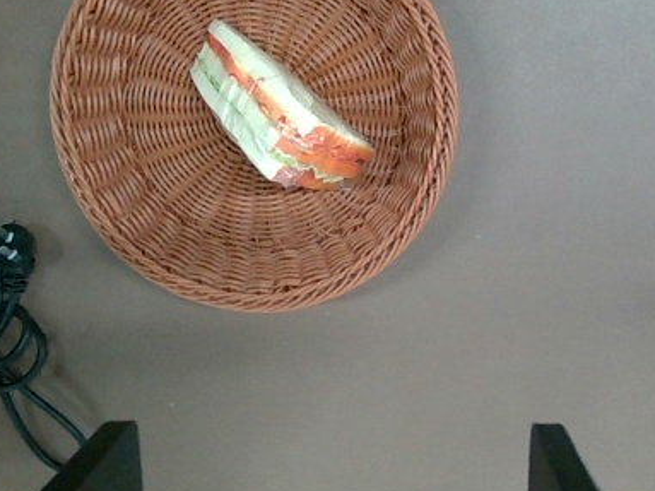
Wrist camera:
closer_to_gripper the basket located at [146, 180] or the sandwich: the sandwich
